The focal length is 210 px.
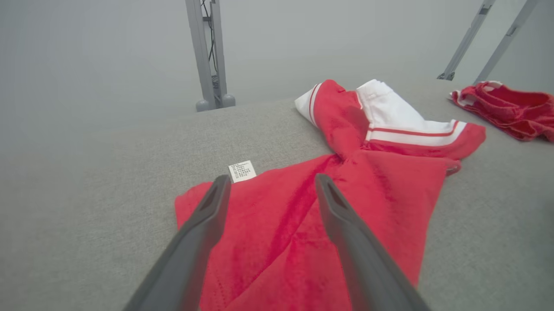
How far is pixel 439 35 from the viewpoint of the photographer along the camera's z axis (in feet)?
2.538

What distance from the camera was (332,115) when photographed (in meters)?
0.266

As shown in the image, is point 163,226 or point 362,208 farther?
point 163,226

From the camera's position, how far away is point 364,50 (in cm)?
70.1

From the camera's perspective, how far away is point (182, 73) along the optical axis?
53.8 cm

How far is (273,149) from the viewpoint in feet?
0.868

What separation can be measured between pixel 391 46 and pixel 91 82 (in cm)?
88.8

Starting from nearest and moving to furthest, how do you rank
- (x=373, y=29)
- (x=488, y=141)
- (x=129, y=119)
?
(x=488, y=141) < (x=129, y=119) < (x=373, y=29)

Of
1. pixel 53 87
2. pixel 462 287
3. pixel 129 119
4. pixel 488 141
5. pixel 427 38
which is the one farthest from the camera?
pixel 427 38

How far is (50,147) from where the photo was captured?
0.890 ft

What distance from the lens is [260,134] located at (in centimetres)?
29.0

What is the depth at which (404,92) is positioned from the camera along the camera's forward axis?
0.432 m

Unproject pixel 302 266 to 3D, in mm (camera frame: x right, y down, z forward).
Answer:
(20, 81, 148)

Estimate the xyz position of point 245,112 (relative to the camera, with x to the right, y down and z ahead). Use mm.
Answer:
(-46, -62, 351)

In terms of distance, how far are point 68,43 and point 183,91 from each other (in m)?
0.240

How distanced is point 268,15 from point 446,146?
1.620ft

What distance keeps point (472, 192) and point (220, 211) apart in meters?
0.277

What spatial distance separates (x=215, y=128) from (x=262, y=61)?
374 millimetres

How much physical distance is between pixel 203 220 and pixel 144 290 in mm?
26

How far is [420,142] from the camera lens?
21.8 centimetres

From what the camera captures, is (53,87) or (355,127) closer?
(355,127)

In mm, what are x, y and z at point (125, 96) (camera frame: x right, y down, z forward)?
(-363, -132, 521)

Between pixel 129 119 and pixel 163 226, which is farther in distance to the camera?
pixel 129 119
